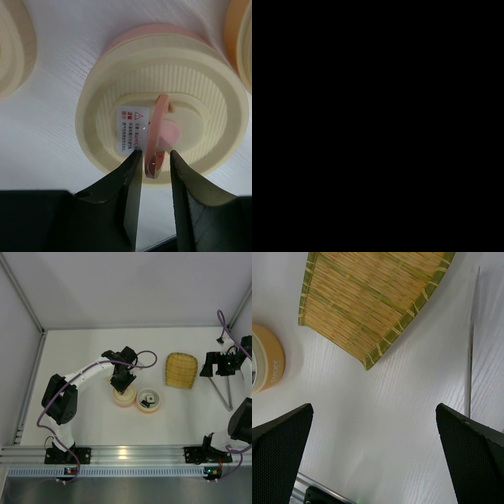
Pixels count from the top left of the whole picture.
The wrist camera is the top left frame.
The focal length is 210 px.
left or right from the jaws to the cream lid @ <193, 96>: right
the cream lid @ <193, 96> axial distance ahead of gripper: 0.015 metres
